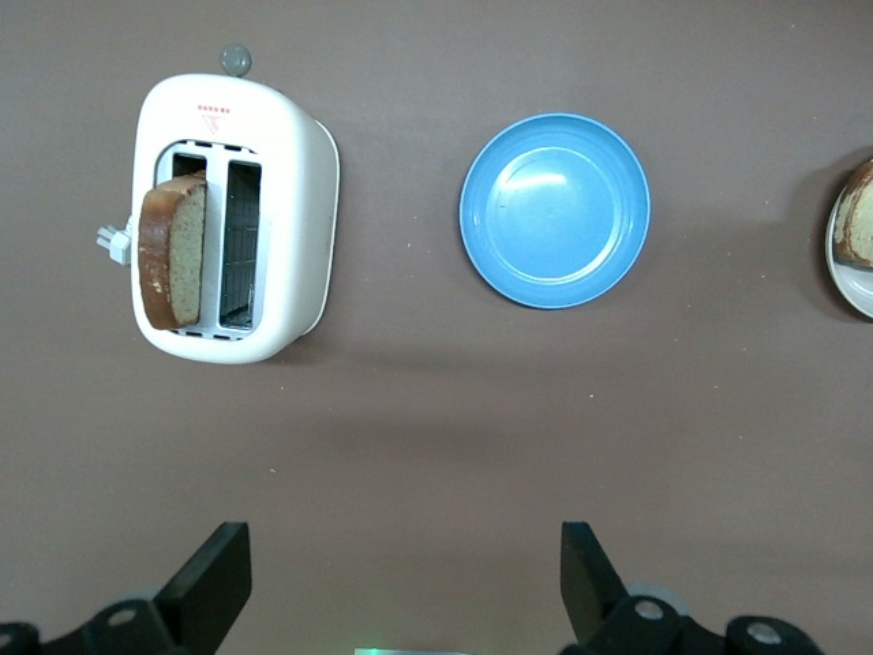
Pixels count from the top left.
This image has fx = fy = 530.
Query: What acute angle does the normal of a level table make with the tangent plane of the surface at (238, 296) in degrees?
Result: 0 degrees
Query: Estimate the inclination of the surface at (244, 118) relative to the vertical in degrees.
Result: 87 degrees
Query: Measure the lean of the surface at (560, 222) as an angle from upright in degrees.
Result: 89 degrees
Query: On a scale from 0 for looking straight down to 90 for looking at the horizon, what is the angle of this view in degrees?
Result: 11 degrees
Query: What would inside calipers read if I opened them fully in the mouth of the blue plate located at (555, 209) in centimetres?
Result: 18 cm
